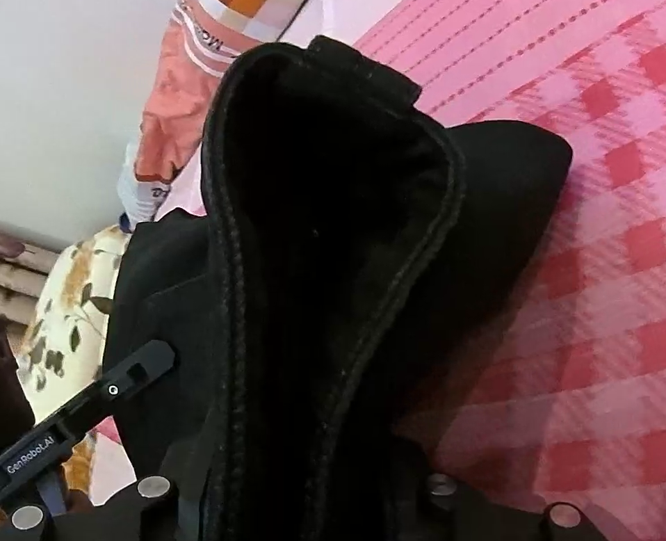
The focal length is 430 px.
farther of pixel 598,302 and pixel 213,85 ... pixel 213,85
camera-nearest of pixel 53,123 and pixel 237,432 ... pixel 237,432
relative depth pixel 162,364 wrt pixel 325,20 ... -16.5 centimeters
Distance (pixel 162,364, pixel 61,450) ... 5.4 centimeters
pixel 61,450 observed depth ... 12.7 centimeters
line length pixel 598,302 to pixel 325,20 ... 31.9 centimeters
